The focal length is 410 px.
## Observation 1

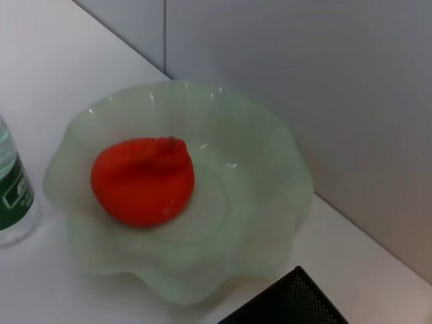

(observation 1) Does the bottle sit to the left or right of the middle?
left
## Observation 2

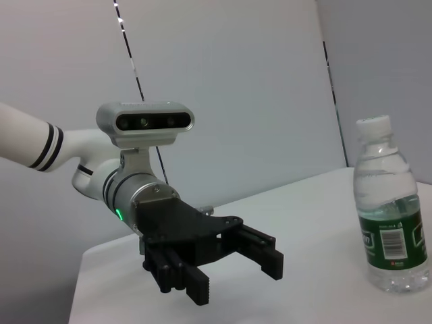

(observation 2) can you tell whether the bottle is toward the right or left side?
right
